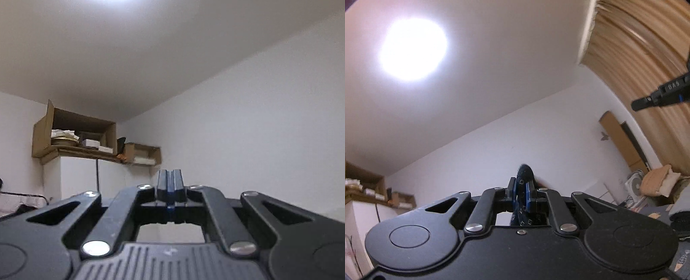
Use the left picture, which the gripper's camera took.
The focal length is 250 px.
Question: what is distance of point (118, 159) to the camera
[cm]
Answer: 267.1 cm

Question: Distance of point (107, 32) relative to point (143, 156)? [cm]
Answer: 151.8 cm

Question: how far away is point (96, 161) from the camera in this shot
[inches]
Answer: 98.0 in

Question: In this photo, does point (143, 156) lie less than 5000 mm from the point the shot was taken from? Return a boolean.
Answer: true

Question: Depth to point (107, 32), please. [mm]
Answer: 1856 mm

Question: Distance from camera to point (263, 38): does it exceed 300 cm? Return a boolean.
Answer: false

